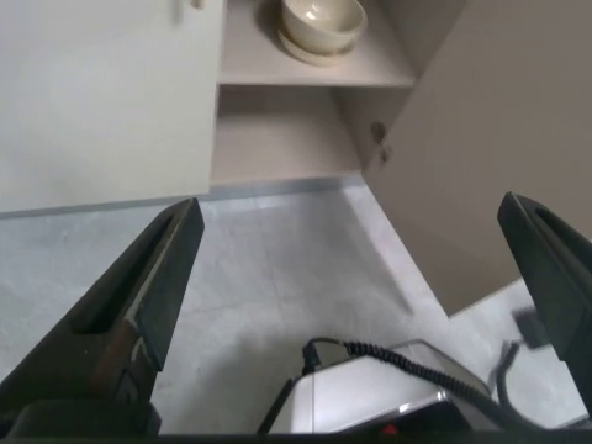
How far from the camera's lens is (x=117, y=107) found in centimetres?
61.8

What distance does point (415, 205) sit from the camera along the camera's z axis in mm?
848

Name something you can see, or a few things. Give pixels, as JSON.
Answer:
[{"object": "bowl", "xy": [322, 22]}]

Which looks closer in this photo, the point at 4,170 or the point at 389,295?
the point at 4,170

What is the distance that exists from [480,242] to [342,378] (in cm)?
35.0

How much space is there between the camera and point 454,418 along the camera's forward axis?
0.625m

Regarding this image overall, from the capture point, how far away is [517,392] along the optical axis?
36.65 inches

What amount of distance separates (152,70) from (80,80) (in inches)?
3.63

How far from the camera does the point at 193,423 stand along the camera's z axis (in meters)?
0.752

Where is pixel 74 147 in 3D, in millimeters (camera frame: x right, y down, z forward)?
(-352, -119, 668)

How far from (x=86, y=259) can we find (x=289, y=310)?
1.425ft

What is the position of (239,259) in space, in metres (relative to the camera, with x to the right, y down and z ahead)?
(-0.128, 0.087, 0.943)

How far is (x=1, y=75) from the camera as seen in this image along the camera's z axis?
52.4 cm

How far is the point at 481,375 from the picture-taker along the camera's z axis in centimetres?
92.9

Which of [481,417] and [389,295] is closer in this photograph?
[481,417]

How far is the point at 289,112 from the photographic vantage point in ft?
3.346

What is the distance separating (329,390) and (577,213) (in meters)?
0.443

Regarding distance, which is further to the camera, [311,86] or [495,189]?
[311,86]
